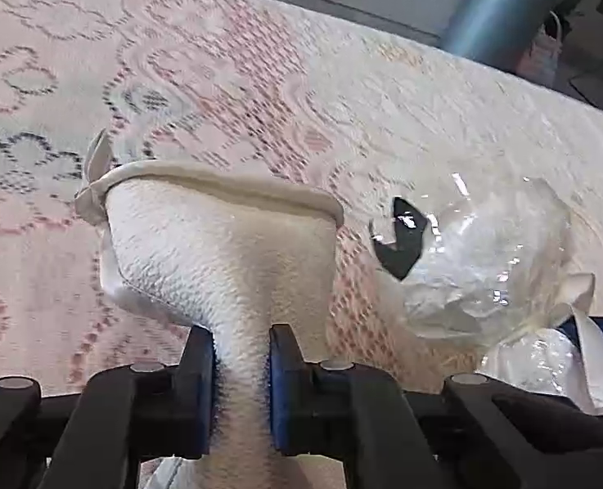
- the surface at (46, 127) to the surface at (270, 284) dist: 153 mm
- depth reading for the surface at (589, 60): 2253 mm
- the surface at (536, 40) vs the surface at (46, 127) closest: The surface at (46, 127)
